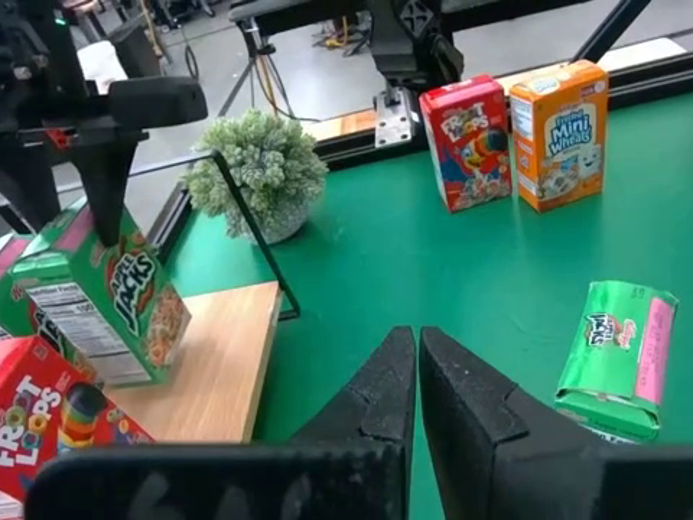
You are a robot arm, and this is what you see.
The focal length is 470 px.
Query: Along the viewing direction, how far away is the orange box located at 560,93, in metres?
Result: Roughly 0.395 m from the viewpoint.
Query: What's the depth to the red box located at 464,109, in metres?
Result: That's 0.434 m.
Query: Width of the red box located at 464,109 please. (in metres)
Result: Around 0.075 m across.
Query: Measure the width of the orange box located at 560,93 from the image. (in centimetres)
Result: Approximately 8.2 cm.
